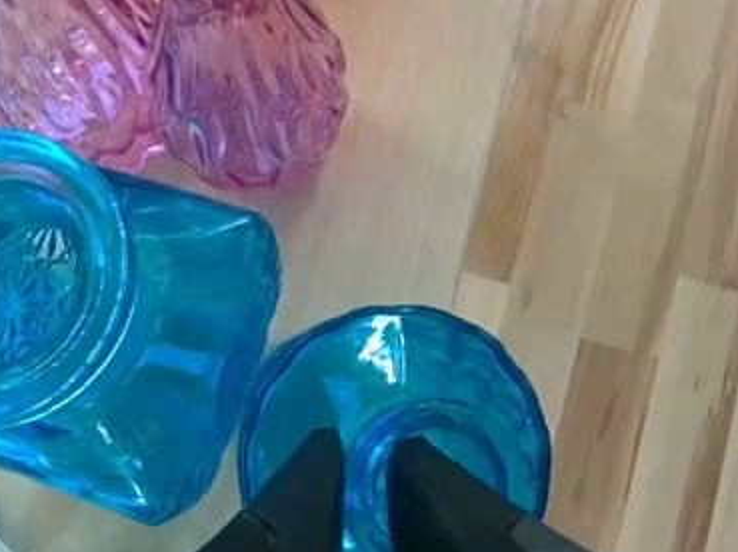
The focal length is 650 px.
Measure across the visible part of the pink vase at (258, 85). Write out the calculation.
Actual size ≈ 5.4 cm
Edges: (153, 85), (343, 85)
Apparent size = 343 − 153 = 190 px
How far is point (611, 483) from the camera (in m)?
0.345
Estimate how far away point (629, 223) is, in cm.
36.8
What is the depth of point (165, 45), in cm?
16.5
